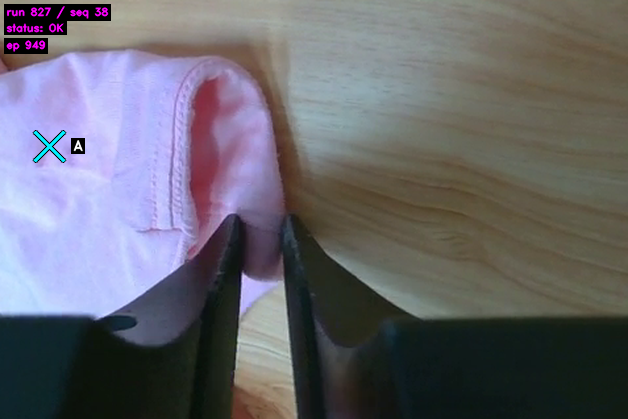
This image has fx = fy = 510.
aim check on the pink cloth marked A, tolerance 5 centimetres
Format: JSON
{"answer": false}
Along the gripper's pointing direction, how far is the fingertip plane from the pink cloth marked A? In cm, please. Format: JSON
{"answer_cm": 4.2}
